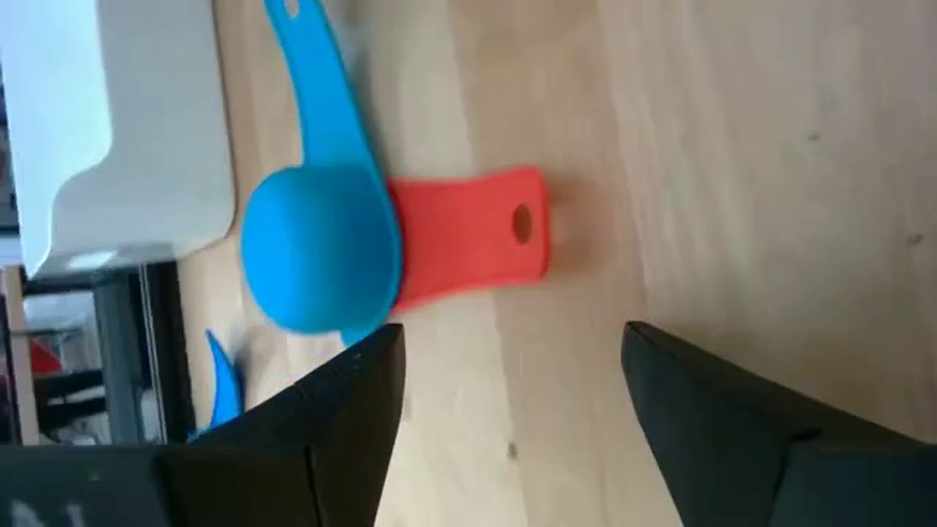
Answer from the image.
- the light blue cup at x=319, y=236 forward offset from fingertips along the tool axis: 4.7 cm
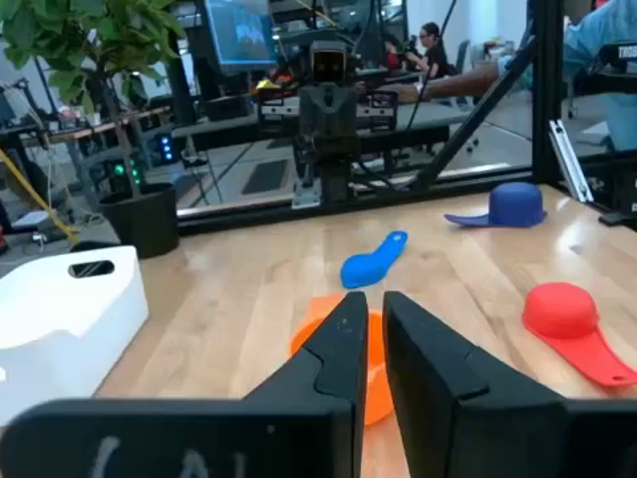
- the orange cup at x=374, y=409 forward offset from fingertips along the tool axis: 15.0 cm
